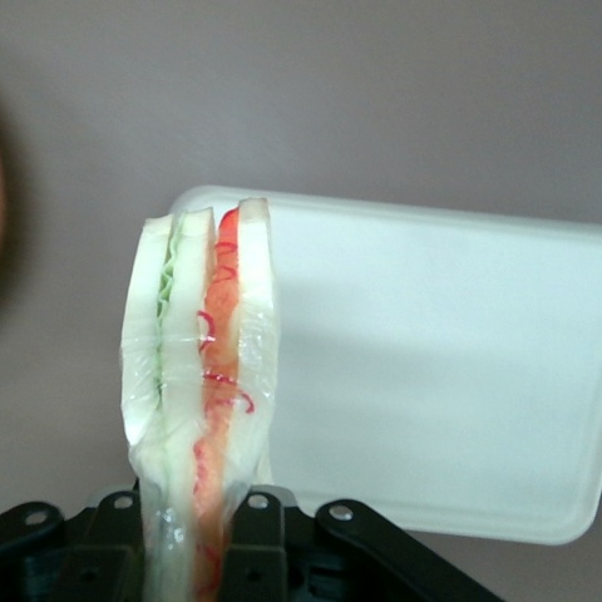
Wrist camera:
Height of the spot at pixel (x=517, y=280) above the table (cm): 0.0
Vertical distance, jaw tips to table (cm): 24.0
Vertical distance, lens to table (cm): 39.3
